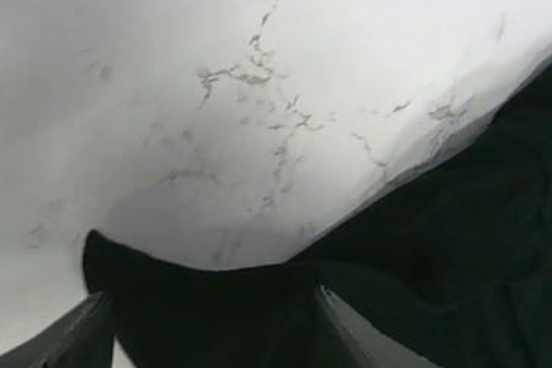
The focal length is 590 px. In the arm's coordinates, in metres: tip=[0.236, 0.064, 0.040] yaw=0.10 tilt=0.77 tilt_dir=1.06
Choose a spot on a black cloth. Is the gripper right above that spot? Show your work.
Black cloth: pixel (524, 265)
Going straight down, the gripper lands at: (159, 273)
Gap right in the image ~ 0.161 m
Gap up in the image ~ -0.021 m
Image right, in the arm's axes = (cos(yaw), sin(yaw)) = (cos(0.10), sin(0.10)) = (0.995, 0.100)
Image up, in the arm's axes = (-sin(yaw), cos(yaw)) = (-0.100, 0.995)
Move = gap right * image right + gap up * image up = 0.161 * (0.995, 0.100) + (-0.021) * (-0.100, 0.995) = (0.162, -0.005) m
Target = tip + move = (0.236, 0.064) + (0.162, -0.005) = (0.398, 0.059) m
Distance to move = sqrt(0.162**2 + (-0.005)**2) = 0.162 m
Lined up (within 0.02 m)? 0.162 >= 0.02, so no
